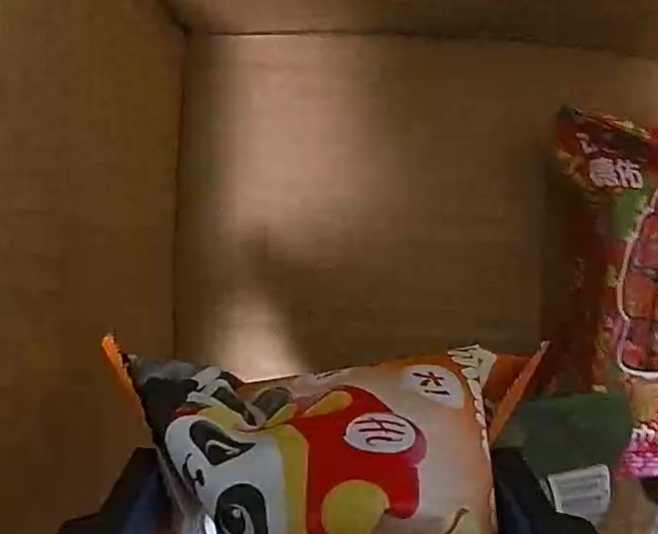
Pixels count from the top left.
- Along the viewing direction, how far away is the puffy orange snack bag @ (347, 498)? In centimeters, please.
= 8.8
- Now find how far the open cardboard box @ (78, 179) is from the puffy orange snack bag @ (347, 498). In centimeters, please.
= 8.7
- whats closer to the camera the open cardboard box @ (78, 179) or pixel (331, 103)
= open cardboard box @ (78, 179)
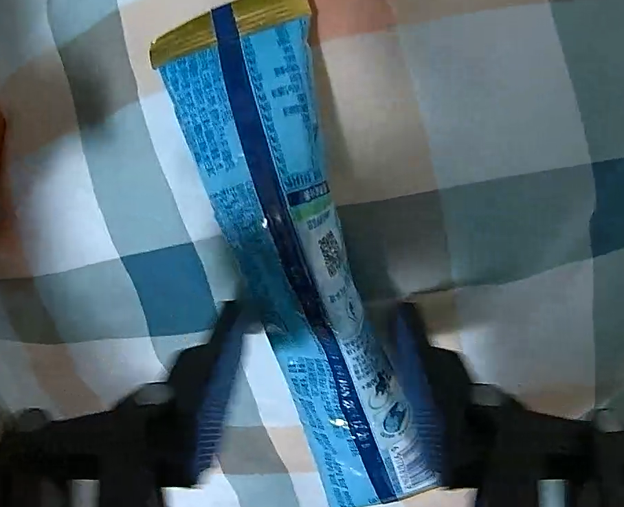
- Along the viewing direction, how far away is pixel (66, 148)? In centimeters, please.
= 10.8
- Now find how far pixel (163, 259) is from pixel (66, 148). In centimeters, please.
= 4.4
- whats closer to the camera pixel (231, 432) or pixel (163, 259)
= pixel (163, 259)
